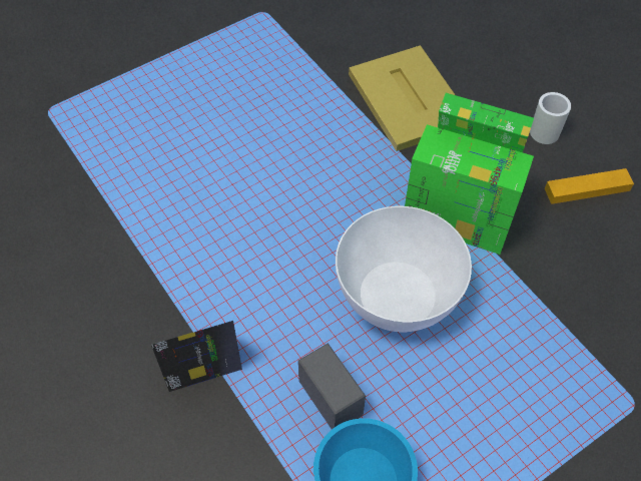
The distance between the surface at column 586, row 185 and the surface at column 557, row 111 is 9.1 centimeters.
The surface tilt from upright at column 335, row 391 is 90°.
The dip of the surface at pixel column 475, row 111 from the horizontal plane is 18°.
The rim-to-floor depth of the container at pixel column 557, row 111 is 3.7 centimeters.
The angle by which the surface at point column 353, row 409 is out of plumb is 1°.
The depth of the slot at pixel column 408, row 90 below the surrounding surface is 0.6 centimeters.
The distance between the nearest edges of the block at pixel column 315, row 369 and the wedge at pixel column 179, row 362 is 5.2 centimeters.
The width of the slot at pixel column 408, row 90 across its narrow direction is 1.4 centimeters.
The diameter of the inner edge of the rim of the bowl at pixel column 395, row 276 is 11.6 centimeters.
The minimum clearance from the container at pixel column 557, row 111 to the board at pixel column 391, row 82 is 6.3 centimeters.
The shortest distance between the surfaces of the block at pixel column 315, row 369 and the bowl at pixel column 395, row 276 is 3.8 centimeters.
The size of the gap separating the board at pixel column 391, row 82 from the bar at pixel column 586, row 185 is 10.7 centimeters.
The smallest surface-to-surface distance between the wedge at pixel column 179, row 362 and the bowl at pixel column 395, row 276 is 9.8 centimeters.
